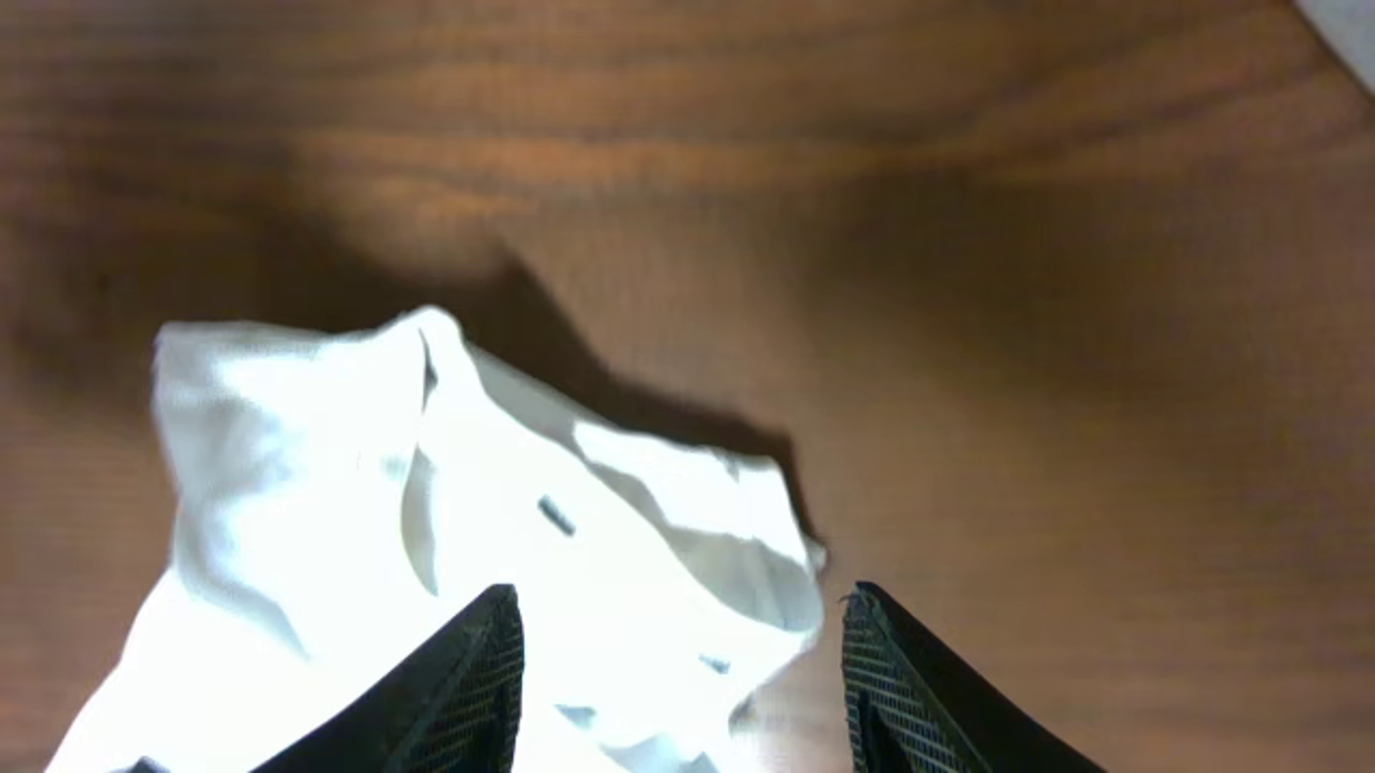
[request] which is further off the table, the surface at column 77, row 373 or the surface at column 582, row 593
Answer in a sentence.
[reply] Of the surface at column 77, row 373 and the surface at column 582, row 593, the surface at column 582, row 593 is higher.
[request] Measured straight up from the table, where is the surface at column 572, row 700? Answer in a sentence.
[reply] Measured up from the table, the surface at column 572, row 700 is at 1.9 cm.
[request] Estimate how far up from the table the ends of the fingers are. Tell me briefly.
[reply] The fingertips are 12.6 cm off the table.
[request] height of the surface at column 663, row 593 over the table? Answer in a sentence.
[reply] Relative to the table, the height of the surface at column 663, row 593 is 3.1 cm.
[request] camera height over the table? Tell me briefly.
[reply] The lens's height over the table is 22.0 cm.
